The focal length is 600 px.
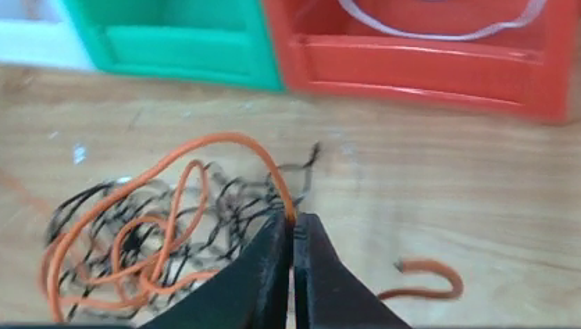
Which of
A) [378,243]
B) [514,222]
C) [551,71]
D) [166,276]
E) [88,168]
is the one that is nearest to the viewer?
[551,71]

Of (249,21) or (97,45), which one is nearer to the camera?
(249,21)

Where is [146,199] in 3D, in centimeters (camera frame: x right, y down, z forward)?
(-7.9, 1.9, 33.7)

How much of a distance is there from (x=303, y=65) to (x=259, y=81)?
0.03 meters

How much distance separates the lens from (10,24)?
13.90 inches

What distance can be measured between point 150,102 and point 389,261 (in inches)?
6.75

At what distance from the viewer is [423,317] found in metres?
0.25

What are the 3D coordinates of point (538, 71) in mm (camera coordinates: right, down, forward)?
(87, -33, 204)

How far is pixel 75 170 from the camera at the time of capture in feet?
1.21

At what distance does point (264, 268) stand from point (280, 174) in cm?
19.5

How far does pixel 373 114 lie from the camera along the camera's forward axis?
28.2 cm

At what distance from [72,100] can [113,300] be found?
0.13 metres

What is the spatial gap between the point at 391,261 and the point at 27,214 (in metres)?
0.24

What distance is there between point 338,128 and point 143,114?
12.6 centimetres

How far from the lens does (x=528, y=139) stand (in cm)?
24.6

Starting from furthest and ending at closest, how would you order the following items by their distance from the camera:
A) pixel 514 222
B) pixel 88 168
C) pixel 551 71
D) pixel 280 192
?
pixel 88 168
pixel 280 192
pixel 514 222
pixel 551 71

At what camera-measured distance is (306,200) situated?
11.42 inches

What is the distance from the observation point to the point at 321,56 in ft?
0.82

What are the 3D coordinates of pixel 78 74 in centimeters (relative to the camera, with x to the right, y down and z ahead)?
(-13.4, -5.8, 38.6)

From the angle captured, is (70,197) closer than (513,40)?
No

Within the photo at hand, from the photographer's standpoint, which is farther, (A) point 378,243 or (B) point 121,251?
(B) point 121,251

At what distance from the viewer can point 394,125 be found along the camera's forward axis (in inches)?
10.87

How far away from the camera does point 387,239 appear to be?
10.51 inches
